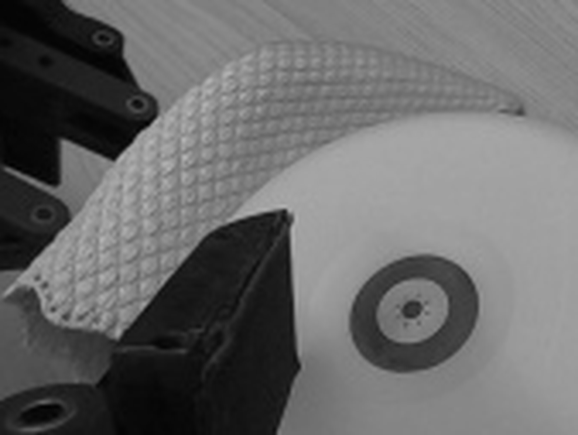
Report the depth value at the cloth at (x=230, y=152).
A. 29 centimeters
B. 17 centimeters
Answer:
B.
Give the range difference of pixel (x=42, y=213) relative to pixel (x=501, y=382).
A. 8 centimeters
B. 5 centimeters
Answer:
A.
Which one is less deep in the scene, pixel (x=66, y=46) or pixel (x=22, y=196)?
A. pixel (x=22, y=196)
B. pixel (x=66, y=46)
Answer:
A.
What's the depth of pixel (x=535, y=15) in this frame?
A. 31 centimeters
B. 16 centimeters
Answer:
A.
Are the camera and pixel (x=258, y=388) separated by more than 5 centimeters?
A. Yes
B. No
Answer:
A.
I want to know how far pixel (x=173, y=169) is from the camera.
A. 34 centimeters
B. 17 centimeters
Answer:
B.
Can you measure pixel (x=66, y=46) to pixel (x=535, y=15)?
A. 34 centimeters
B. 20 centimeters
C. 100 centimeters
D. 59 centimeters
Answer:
B.
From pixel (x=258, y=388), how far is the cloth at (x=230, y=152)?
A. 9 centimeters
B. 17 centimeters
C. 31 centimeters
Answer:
A.
